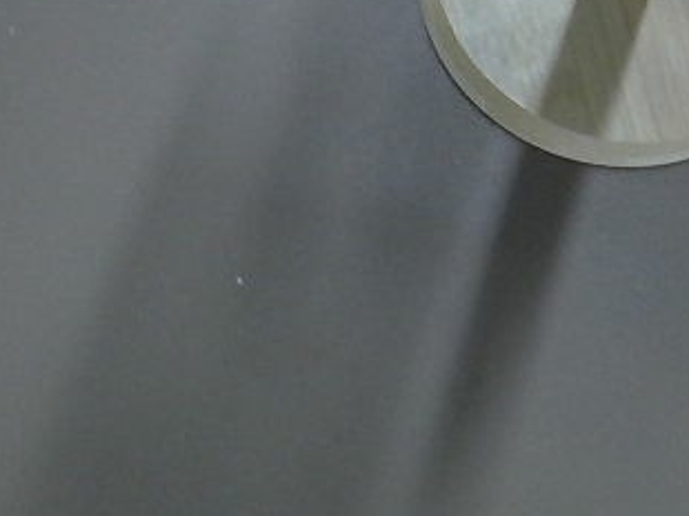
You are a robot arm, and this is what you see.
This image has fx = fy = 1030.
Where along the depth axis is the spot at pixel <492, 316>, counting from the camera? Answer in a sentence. Seen from the camera, the spot at pixel <492, 316> lies at a depth of 35.9 cm.
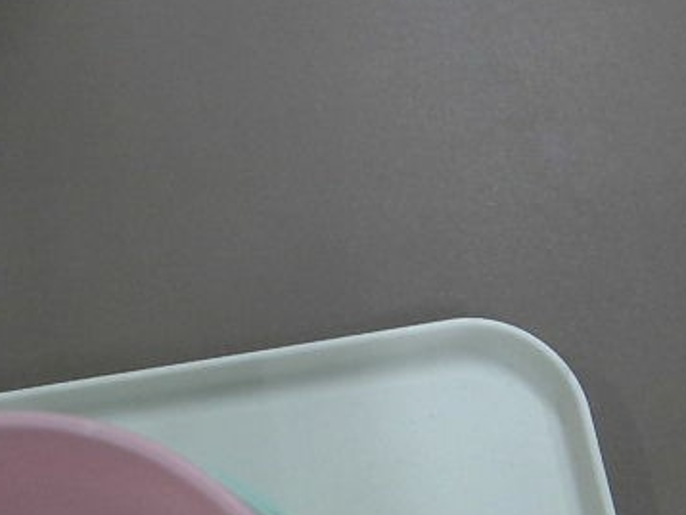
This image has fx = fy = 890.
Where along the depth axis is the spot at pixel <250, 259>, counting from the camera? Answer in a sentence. Seen from the camera, the spot at pixel <250, 259> lies at a depth of 30.0 cm.
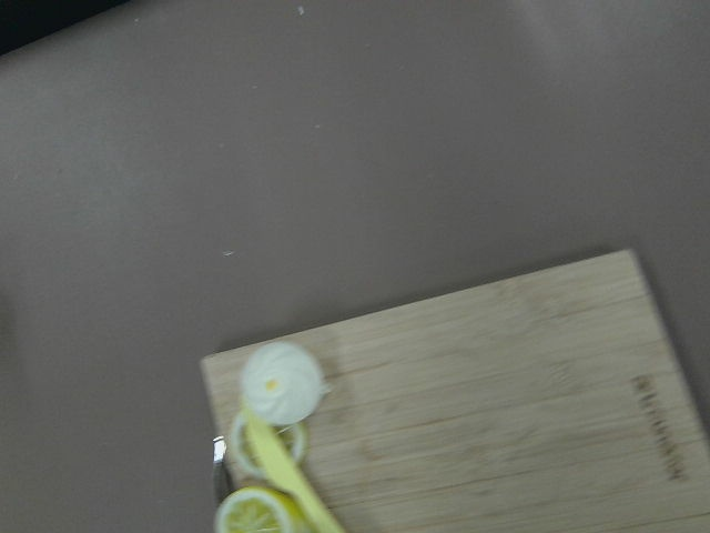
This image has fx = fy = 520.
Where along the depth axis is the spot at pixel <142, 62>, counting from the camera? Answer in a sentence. Seen from the camera, the spot at pixel <142, 62> lies at a depth of 46.9 cm.
